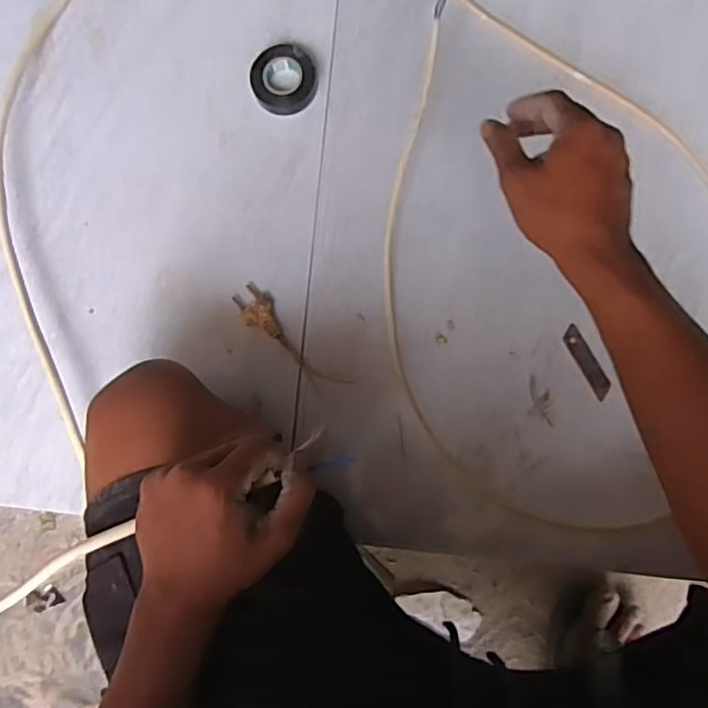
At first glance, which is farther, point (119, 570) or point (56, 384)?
point (56, 384)

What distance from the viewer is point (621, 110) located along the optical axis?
0.611 metres

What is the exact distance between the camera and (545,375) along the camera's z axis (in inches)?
23.56

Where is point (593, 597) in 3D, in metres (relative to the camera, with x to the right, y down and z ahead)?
(0.260, 0.265, 0.688)

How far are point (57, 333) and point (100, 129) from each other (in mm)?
214

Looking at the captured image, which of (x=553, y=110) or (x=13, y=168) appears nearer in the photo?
(x=553, y=110)

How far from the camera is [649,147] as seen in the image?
24.13 inches

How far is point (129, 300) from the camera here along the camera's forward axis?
0.631 metres

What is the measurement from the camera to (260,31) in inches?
25.73

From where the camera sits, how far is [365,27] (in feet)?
2.110

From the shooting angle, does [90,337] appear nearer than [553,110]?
No

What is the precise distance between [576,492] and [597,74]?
41.0 centimetres

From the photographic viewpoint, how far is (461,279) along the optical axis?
61.7cm

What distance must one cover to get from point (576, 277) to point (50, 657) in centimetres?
73.8

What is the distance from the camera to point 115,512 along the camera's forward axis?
46.1 cm

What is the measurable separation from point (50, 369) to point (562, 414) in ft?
1.588

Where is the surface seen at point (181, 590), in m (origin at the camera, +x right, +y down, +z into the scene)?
(-0.105, 0.144, 0.386)

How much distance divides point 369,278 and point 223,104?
235mm

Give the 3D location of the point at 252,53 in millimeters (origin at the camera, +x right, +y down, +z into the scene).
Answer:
(-105, -309, 651)

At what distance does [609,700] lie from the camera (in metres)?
0.406

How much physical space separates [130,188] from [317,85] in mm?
217
